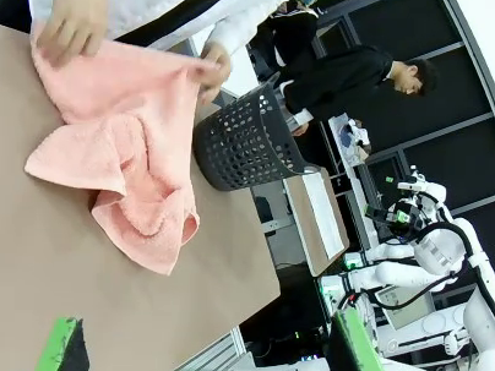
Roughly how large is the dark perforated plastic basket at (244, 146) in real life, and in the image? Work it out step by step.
Physical size ≈ 20.1 cm
Opposite edges: (227, 106), (260, 183)
Size in pixels = √((260 - 227)² + (183 - 106)²) = 84 px
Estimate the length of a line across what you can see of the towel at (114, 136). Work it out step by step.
Physical size ≈ 30.5 cm
Opposite edges: (107, 234), (122, 44)
Size in pixels = √((122 - 107)² + (234 - 44)²) = 191 px
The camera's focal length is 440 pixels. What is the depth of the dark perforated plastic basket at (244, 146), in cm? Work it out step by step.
Depth = focal length × physical size / size in pixels = 440 × 20.1 / 84 = 105.3 cm
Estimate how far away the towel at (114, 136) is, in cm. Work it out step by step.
Depth = focal length × physical size / size in pixels = 440 × 30.5 / 191 = 70.3 cm
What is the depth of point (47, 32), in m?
0.583
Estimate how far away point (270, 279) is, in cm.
123.4
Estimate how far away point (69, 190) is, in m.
0.641
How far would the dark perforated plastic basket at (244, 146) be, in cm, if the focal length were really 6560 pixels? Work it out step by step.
Depth = focal length × physical size / size in pixels = 6560 × 20.1 / 84 = 1569.7 cm
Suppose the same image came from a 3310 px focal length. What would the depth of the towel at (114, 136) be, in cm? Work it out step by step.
Depth = focal length × physical size / size in pixels = 3310 × 30.5 / 191 = 528.6 cm
